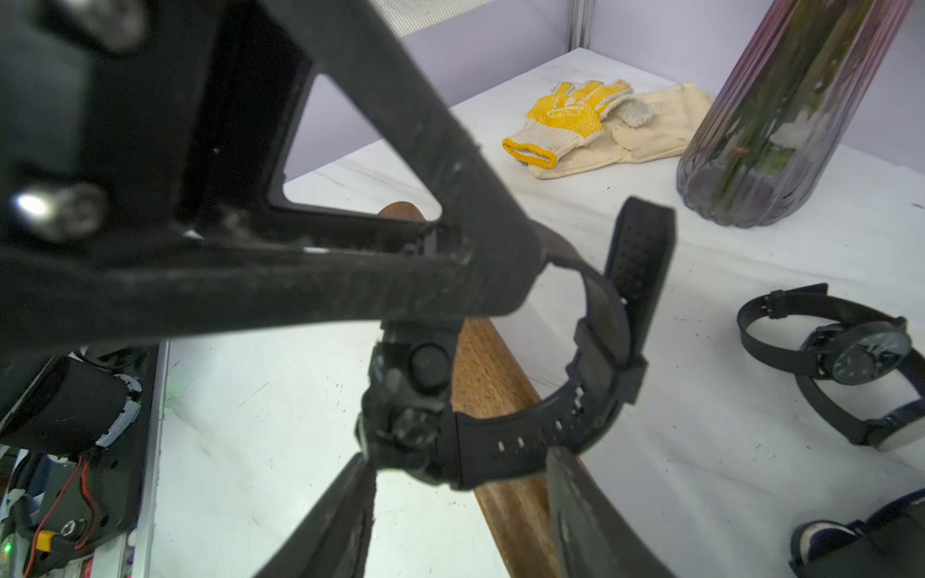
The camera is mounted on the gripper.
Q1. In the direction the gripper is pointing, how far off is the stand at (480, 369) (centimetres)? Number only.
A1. 7.3

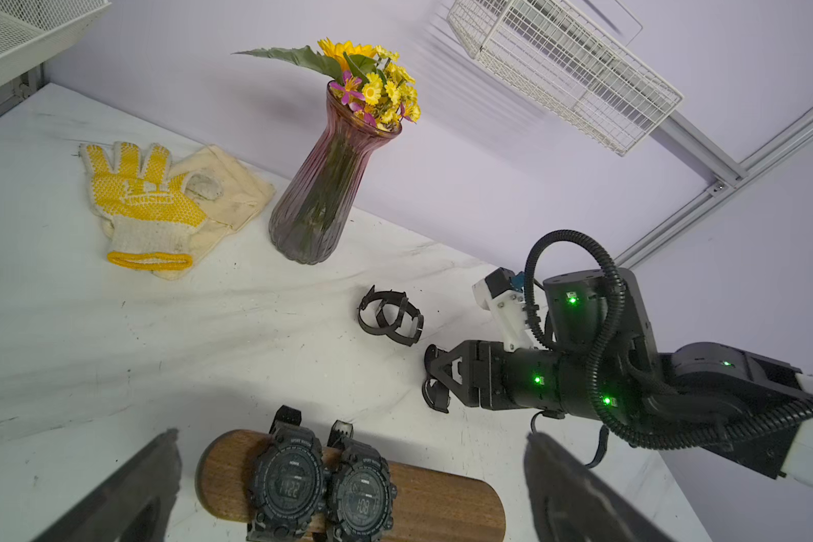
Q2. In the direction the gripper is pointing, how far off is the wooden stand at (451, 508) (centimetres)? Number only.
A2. 10.3

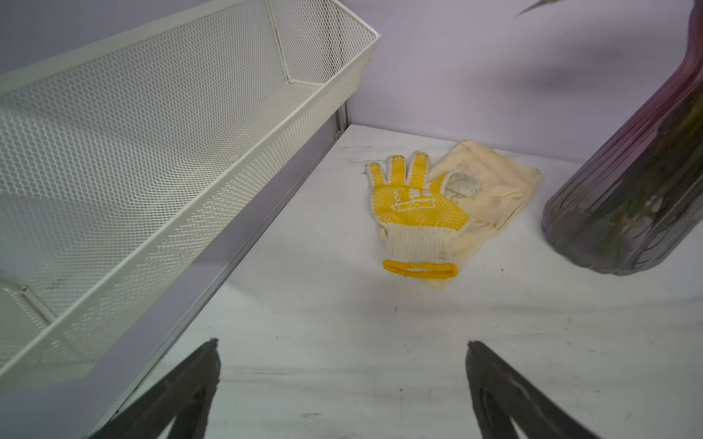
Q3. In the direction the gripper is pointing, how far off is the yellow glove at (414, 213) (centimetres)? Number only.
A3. 21.3

